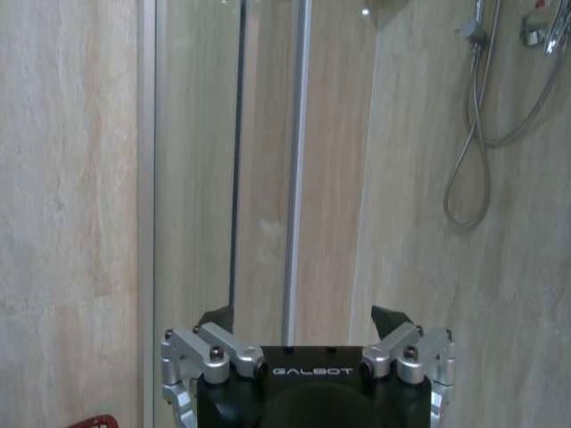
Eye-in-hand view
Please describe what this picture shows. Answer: The picture shows a robotic gripper facing a shower area with wood-patterned wall panels, a glass enclosure with metal framing, and a flexible metallic hose hanging on the right.
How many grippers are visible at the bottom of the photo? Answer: There is one gripper visible at the bottom of the photo.
Quick one: depth of the shower hose at (473, 160)? Reply in plain English. Answer: The camera's distance to the shower hose at (473, 160) comes out to 902 millimeters.
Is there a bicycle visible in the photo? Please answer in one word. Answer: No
What's the spatial distance between the point at (533, 316) and the shower hose at (473, 160)? Reply in plain English. Answer: Taking depth into account, the point at (533, 316) and the shower hose at (473, 160) are 370 millimeters apart.
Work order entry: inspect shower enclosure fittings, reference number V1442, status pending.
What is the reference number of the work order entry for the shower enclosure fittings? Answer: The reference number is V1442.
